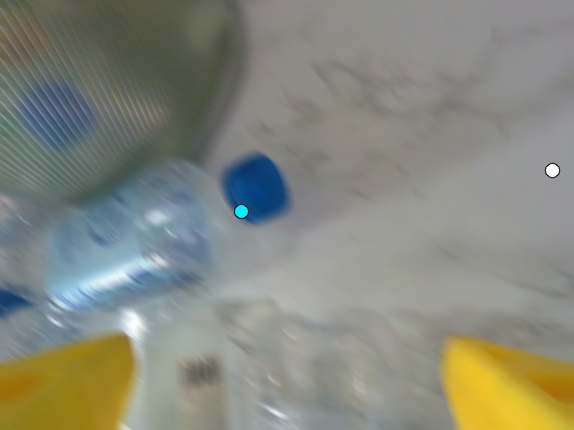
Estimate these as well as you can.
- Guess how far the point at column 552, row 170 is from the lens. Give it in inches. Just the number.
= 5.7
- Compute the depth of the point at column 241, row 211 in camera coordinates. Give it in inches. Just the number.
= 6.6
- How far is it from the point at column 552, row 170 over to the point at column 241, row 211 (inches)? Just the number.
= 5.3
